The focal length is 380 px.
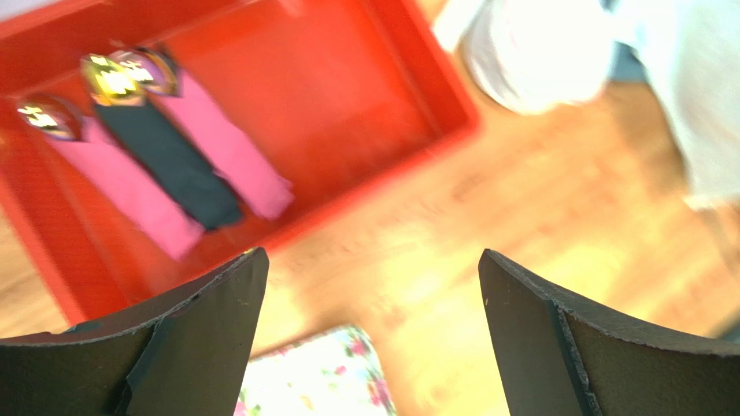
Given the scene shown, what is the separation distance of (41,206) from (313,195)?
0.254 metres

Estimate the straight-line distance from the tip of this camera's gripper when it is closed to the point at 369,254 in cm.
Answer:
30.4

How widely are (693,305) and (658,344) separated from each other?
0.633m

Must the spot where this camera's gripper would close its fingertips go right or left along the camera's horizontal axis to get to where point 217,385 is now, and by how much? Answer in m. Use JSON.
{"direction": "left", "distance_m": 0.043}

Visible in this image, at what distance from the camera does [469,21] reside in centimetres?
48.5

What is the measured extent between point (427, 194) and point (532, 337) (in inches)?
14.85

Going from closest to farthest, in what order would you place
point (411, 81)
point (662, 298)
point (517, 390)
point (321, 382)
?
point (517, 390) < point (321, 382) < point (411, 81) < point (662, 298)

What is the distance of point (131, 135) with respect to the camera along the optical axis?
38.5 centimetres

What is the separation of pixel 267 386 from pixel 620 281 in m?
0.479

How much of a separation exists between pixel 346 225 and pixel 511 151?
240 mm

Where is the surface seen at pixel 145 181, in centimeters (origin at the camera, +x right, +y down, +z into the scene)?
(-23.6, -3.1, 38.3)

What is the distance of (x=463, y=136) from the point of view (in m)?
0.404

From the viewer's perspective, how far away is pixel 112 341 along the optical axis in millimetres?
62

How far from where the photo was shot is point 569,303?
0.092 meters

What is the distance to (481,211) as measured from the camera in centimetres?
48.3

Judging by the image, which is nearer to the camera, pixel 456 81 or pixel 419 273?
pixel 456 81

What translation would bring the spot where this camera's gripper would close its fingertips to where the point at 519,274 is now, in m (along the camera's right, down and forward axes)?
(0.045, 0.000, -0.035)

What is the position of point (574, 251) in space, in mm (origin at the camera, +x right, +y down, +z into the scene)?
(269, 54, 503)

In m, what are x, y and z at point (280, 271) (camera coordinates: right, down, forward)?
(-0.109, 0.068, 0.431)

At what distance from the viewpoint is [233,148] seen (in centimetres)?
40.8

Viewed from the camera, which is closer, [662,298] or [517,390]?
[517,390]

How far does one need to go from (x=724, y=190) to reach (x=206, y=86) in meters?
0.653

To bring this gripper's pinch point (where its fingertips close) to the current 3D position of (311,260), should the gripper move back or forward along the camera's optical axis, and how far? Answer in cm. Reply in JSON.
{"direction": "forward", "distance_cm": 28.9}

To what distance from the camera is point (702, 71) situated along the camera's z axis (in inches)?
18.76

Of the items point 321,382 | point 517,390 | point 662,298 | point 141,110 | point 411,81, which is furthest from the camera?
point 662,298

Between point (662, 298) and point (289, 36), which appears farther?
point (662, 298)

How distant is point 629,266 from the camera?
1.698 ft
